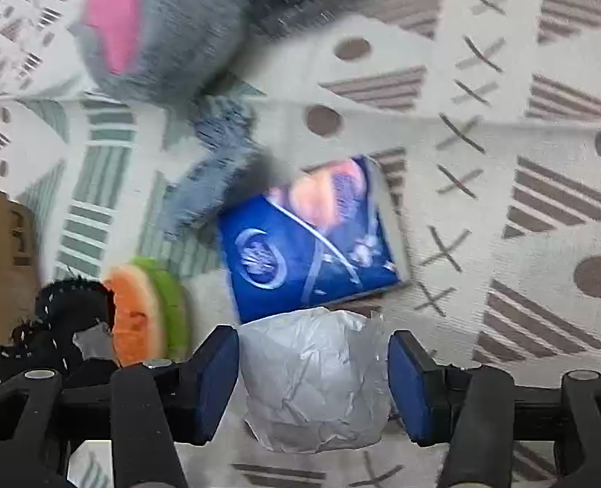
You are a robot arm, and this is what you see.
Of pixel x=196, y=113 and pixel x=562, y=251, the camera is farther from pixel x=196, y=113.
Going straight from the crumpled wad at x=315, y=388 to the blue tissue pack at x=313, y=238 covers 8.4 cm.
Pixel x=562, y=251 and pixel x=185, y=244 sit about 17.5 cm from each other.
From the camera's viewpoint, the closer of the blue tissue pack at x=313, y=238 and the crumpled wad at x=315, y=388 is the crumpled wad.
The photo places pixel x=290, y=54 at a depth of 25.0 cm.
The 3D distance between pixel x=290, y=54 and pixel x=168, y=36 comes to 6.1 cm.
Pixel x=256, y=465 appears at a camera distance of 22.3 cm.
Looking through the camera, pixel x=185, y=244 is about 26.7 cm away.
